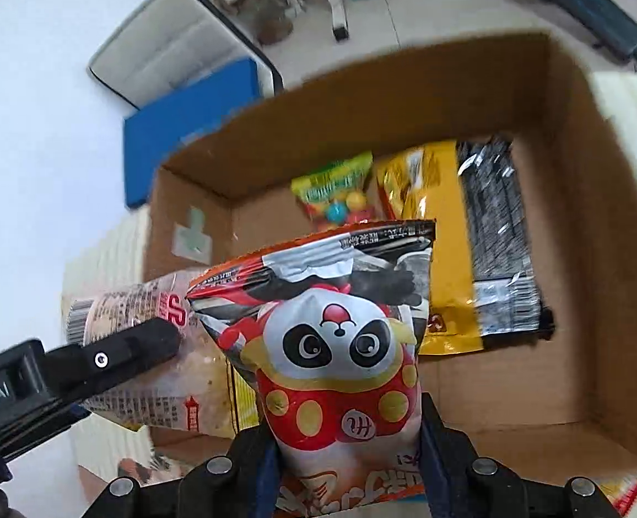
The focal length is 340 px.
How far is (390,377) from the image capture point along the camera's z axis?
81 mm

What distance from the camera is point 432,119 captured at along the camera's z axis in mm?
233

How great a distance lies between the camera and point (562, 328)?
0.607 ft

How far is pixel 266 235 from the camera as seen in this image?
317 mm

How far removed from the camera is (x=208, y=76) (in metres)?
0.768

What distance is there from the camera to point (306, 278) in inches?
3.49

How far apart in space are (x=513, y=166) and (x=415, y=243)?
7.08 inches

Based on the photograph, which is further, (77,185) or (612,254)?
(77,185)

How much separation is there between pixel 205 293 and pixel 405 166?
19.9 cm

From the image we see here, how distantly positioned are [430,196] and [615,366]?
0.166 metres

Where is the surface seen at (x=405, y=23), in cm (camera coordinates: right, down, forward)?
(33.7, -105.4, 119.8)

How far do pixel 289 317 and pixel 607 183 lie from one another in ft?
0.600

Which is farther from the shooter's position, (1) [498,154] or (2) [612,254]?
(1) [498,154]

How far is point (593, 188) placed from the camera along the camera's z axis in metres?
0.157

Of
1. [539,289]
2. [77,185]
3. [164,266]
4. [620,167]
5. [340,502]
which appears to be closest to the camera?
[340,502]

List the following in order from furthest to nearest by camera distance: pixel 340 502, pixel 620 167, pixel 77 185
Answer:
pixel 77 185
pixel 620 167
pixel 340 502

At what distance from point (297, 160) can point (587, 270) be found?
24.3cm

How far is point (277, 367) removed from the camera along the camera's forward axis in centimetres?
8.3

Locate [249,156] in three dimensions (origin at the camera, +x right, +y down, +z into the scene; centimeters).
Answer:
(-5.9, -8.9, 28.0)

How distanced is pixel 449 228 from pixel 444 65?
110 mm

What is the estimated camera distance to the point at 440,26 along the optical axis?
1.113 m

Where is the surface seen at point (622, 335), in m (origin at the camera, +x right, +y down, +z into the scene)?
(0.167, 0.034, 0.128)

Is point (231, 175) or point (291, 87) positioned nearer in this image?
point (291, 87)
